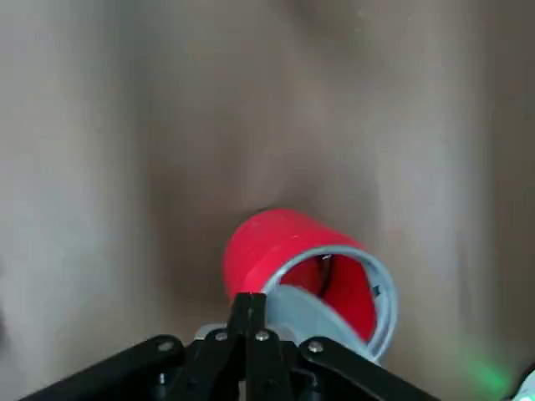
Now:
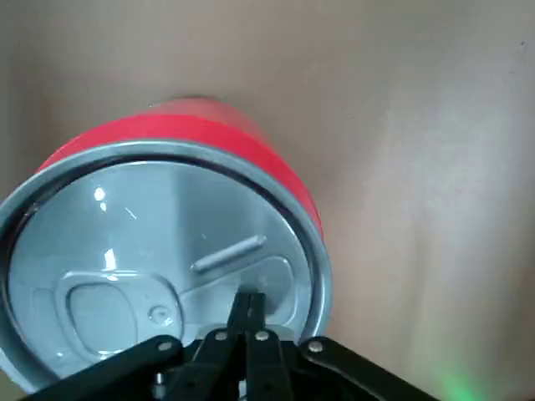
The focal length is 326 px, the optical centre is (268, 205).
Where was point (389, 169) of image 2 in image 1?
[390, 221]
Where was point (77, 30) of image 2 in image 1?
[199, 187]
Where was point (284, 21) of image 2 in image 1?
[311, 154]
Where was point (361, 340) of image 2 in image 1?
[403, 341]
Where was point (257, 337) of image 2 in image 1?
on the gripper
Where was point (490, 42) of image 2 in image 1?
[426, 136]
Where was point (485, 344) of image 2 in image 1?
[488, 323]
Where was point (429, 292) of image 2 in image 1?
[438, 295]
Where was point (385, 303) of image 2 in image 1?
[412, 310]
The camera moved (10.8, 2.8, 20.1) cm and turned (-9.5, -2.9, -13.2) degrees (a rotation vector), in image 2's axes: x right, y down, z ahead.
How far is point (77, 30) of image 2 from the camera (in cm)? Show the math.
Same point in image 1: (199, 187)
Lens distortion: small
With the camera's turn undone = (199, 187) rotated by (9.5, 2.9, 13.2) degrees = (227, 119)
Shift in x = 227 - 77 = 150 px
Pixels from centre = 227 - 268 = -41 px
Depth = (focal length * move right - pixels from centre * move ahead) / shift = (326 * 10.8 - (-41) * 20.1) / 150 = (3520.8 - (-824.1)) / 150 = 4344.9 / 150 = 29.0 cm
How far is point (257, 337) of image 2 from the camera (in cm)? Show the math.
Same point in image 1: it moves with the camera, so can't triangulate
Estimated depth ~ 11.0 cm
